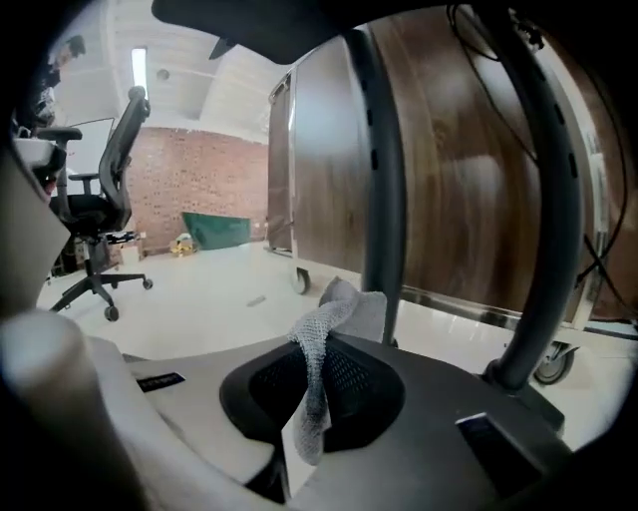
What's the distance to the point at <248, 194> from the camera position?
338.4 centimeters.
Could you estimate how far the point at <229, 322> is from the camera?
45.0 centimeters.
From the camera, how far is the point at <320, 181>?
40.6 centimeters.
Now find how far the point at <249, 182> is from the point at <267, 121>.
159.6 centimeters.
